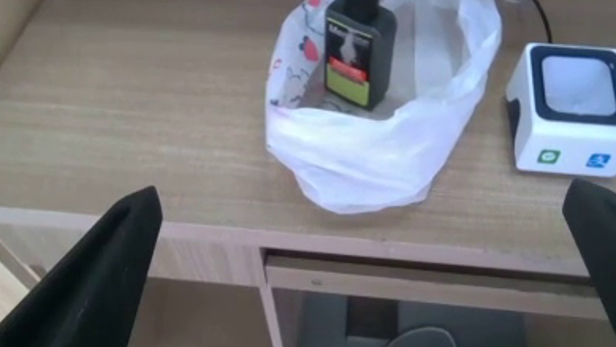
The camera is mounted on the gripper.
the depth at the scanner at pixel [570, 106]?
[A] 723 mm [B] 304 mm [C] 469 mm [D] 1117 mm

C

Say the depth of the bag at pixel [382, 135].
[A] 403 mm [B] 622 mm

A

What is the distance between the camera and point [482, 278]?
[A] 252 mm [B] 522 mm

B

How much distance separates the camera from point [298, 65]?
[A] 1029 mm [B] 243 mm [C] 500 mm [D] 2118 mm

C

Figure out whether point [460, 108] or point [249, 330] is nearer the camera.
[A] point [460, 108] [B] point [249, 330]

A

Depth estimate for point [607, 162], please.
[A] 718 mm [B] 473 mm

B

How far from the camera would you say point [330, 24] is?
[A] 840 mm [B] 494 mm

B

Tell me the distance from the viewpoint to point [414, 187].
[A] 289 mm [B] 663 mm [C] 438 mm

C

